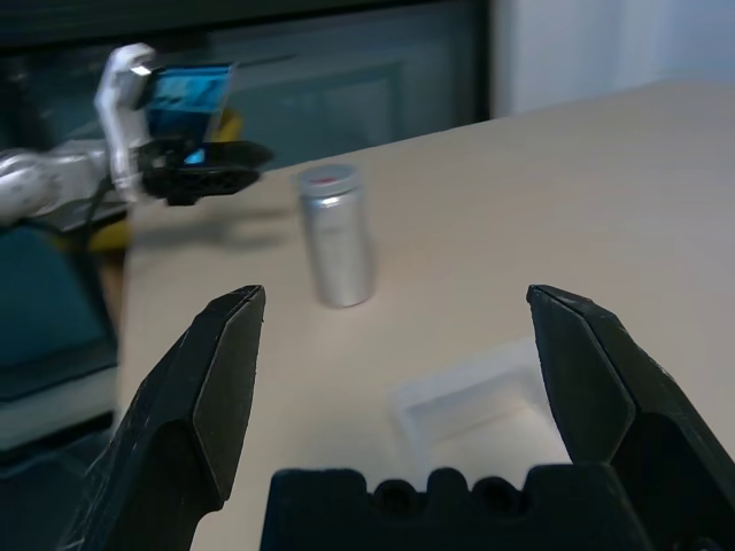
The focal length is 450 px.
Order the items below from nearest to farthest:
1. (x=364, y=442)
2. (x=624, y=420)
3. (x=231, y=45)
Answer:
(x=624, y=420) < (x=364, y=442) < (x=231, y=45)

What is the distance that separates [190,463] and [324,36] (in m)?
1.332

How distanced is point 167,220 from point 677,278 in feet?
2.130

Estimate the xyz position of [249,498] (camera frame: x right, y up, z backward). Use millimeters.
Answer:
(-62, -127, -254)

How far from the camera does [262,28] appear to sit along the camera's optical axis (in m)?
1.075

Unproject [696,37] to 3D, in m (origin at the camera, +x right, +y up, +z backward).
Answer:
(0.865, 0.608, -1.142)

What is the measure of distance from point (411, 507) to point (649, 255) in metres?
0.447

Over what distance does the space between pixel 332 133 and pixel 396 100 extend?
23.2cm

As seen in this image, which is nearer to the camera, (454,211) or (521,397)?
(521,397)

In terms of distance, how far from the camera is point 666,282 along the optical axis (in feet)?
1.235

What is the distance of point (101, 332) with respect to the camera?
1291 millimetres

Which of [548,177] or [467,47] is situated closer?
[548,177]

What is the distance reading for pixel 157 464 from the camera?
0.069 meters

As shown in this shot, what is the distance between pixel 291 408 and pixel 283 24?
1.042 m

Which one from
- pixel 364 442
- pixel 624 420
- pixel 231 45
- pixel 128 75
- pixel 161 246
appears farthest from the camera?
pixel 231 45

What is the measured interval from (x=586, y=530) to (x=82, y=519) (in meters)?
0.065

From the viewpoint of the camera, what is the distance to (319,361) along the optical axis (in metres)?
0.351

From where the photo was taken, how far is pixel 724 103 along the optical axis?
83.8 cm

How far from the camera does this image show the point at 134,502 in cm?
6.3

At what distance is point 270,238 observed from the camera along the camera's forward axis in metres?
0.578

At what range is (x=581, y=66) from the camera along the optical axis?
4.476 feet

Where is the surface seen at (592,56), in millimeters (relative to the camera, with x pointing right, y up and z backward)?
(702, 657, -1344)

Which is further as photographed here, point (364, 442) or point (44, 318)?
point (44, 318)
